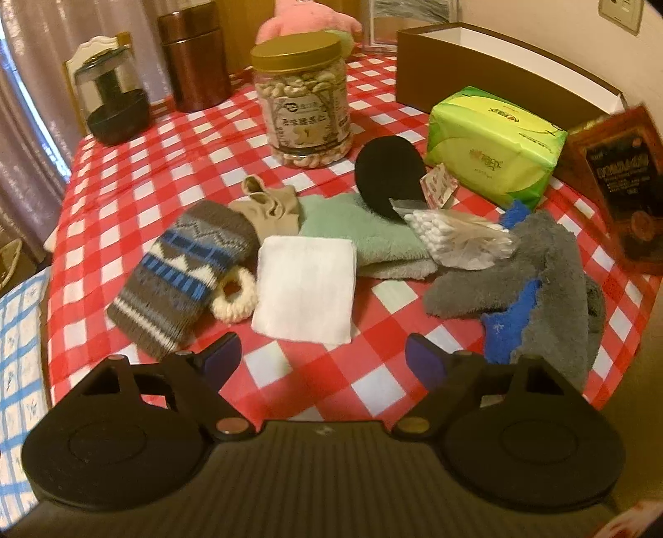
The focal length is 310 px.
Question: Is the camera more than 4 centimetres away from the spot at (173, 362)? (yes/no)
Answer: Yes

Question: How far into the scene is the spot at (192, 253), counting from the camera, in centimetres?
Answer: Somewhere near 23.6 centimetres.

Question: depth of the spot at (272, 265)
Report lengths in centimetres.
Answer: It's roughly 22.3 centimetres from the lens.

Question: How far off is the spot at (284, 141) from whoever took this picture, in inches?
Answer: About 12.4 inches.

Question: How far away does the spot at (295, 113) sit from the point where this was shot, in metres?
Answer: It's about 0.280 metres away.

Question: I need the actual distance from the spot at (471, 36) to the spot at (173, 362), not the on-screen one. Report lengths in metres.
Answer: Somewhere around 0.674 metres.

